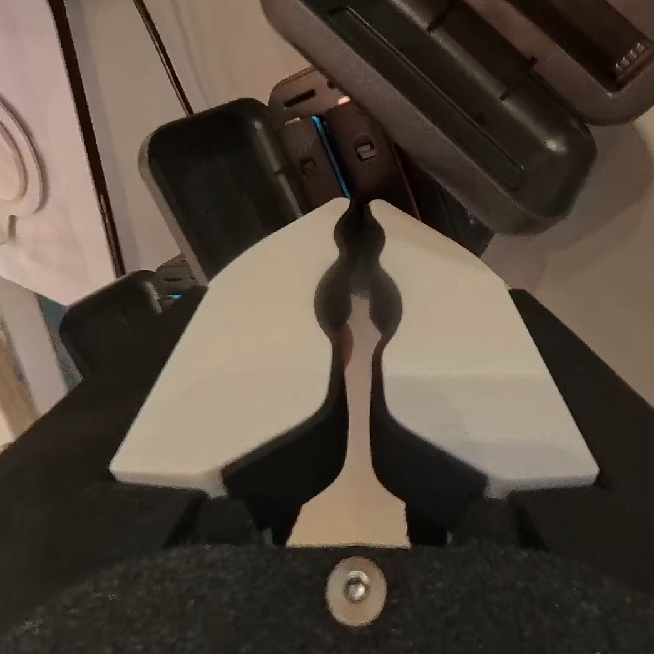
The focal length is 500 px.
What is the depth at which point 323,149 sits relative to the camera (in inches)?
5.55

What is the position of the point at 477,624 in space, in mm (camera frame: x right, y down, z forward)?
(15, 27, 52)

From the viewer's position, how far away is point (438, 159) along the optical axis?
89mm

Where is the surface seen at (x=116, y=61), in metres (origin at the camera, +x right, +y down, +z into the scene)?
(-0.101, -0.132, 0.235)

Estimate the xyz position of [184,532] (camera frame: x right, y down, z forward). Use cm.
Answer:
(-1.6, 2.2, 6.4)

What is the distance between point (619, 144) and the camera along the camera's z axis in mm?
145

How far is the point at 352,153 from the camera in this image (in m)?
0.14

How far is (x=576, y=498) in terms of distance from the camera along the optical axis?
64mm

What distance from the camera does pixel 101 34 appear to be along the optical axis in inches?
9.03

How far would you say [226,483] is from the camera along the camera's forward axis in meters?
0.07

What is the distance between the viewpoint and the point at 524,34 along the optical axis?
10.0 cm

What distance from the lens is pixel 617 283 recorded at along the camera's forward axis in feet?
0.56
